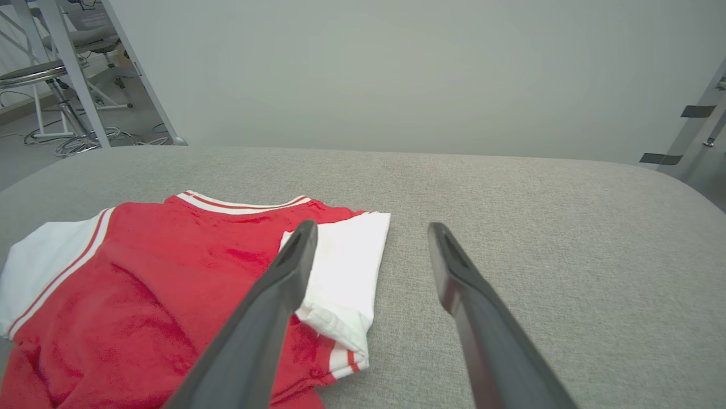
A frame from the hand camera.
**When you look at this photo, can you tell me which of the two, pixel [636, 228] or pixel [416, 82], is positioned farther away from the camera that took it?**
Pixel [416, 82].

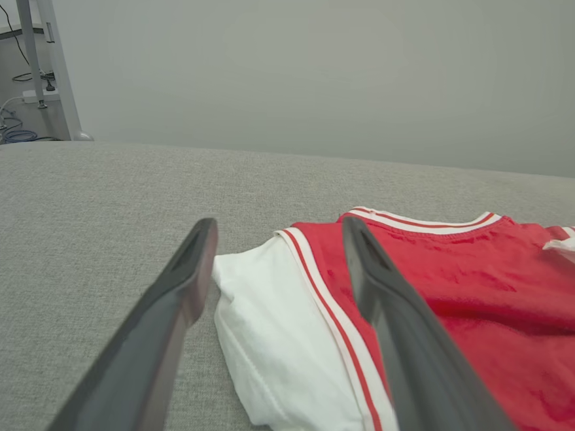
**When you look at this photo, can you tell me which of the two, pixel [500, 81] or pixel [209, 356], is positioned farther away from the camera that took it?**
Pixel [500, 81].

